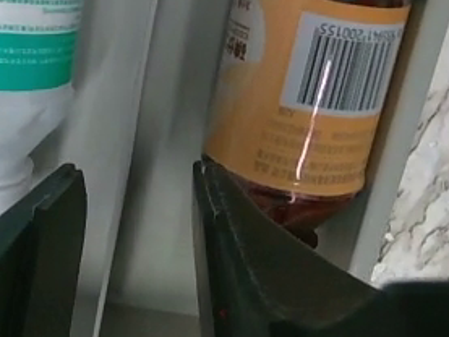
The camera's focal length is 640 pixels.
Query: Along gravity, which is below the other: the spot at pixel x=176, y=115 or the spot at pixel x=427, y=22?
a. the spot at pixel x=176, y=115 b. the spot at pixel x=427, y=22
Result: a
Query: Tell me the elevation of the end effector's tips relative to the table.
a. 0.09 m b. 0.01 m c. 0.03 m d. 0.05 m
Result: d
